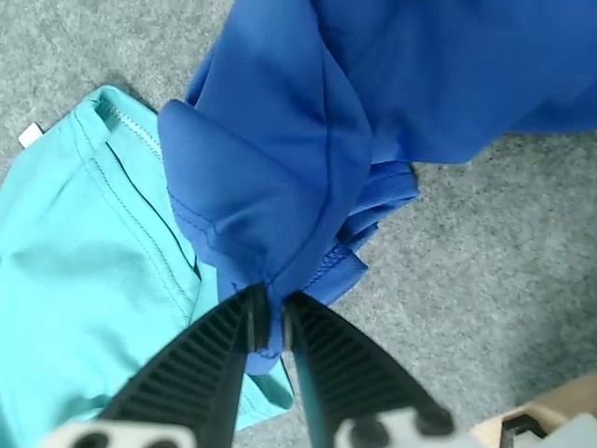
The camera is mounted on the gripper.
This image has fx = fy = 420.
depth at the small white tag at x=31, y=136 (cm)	19.4
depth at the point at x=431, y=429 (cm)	7.4
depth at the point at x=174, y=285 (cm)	20.0
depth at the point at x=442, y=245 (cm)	19.9
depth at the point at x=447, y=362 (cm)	21.8
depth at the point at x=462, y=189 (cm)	19.0
